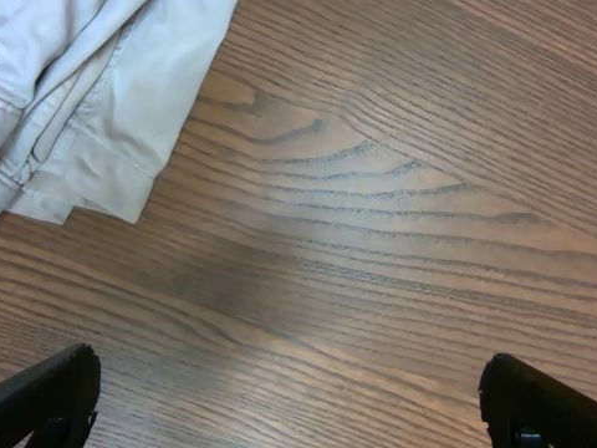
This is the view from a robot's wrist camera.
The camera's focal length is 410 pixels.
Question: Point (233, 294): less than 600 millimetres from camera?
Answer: Yes.

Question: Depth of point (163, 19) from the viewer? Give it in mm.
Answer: 197 millimetres.

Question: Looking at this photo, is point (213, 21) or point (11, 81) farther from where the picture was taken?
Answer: Point (213, 21).

